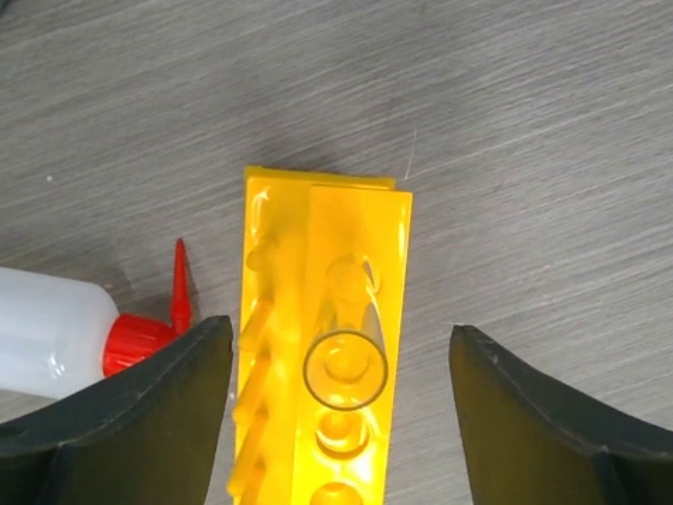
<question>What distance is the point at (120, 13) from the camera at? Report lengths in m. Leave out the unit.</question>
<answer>0.284</answer>
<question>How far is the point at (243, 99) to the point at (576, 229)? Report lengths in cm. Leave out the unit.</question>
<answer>19.0</answer>
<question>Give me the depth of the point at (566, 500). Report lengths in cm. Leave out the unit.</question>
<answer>7.1</answer>
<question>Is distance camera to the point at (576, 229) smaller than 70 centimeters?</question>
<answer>yep</answer>
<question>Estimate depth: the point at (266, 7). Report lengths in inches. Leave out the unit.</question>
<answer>11.1</answer>
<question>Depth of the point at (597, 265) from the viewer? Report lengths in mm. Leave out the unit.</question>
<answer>301</answer>
